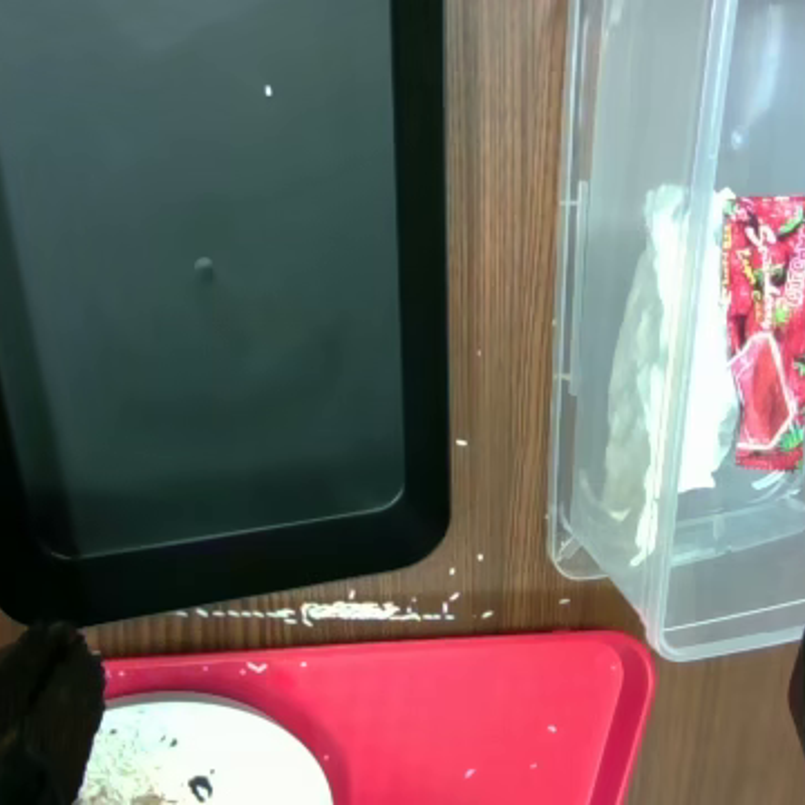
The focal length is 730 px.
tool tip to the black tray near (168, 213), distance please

roughly 24.6 cm

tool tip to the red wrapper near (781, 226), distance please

roughly 30.9 cm

